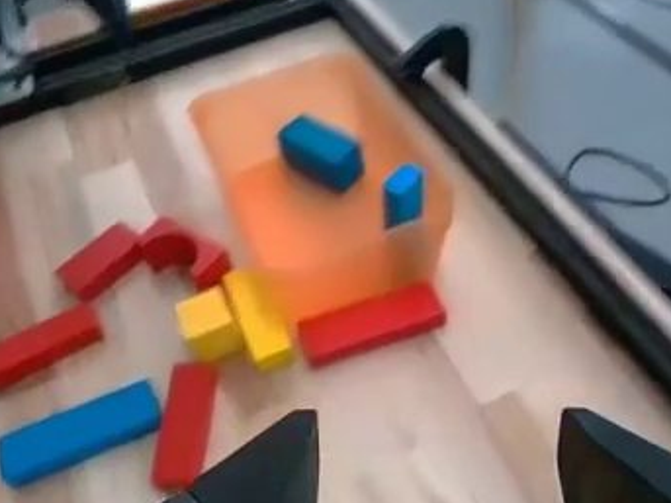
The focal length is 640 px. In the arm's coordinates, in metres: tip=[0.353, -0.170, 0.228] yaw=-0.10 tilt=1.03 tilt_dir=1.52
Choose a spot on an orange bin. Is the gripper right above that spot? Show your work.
Orange bin: at (317, 218)
Spot straight below the gripper: below the picture
Offset right in the picture ≈ -0.068 m
Offset up in the picture ≈ 0.297 m
Picture right, in the arm's axes = (cos(yaw), sin(yaw)) = (cos(-0.10), sin(-0.10)) = (0.995, -0.100)
Picture up, in the arm's axes = (-sin(yaw), cos(yaw)) = (0.100, 0.995)
Move = offset right × picture right + offset up × picture up = -0.068 × (0.995, -0.100) + 0.297 × (0.100, 0.995) = (-0.038, 0.302) m
Target = tip + move = (0.353, -0.170) + (-0.038, 0.302) = (0.315, 0.132) m
Distance to move = √((-0.038)² + 0.302²) = 0.304 m
Lined up (within 0.02 m)? 0.304 ≥ 0.02, so no
